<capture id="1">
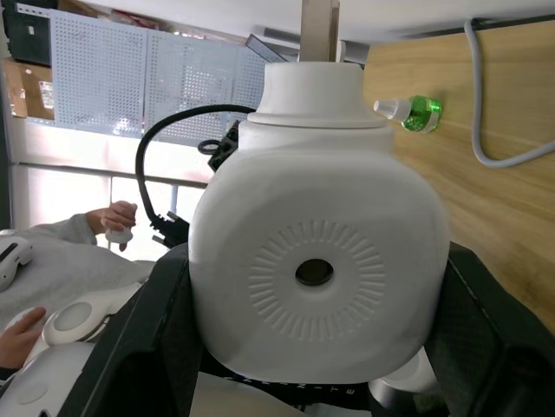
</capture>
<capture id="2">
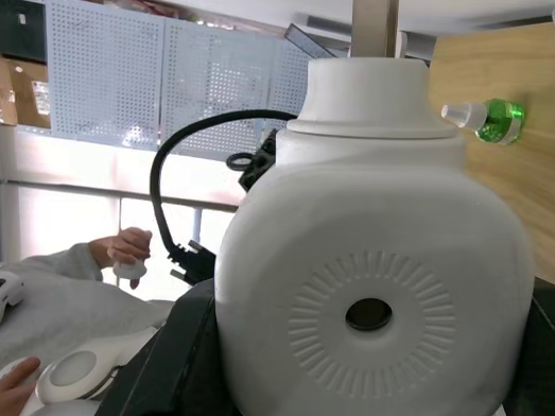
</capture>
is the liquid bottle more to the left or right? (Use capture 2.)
right
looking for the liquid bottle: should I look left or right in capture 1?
right
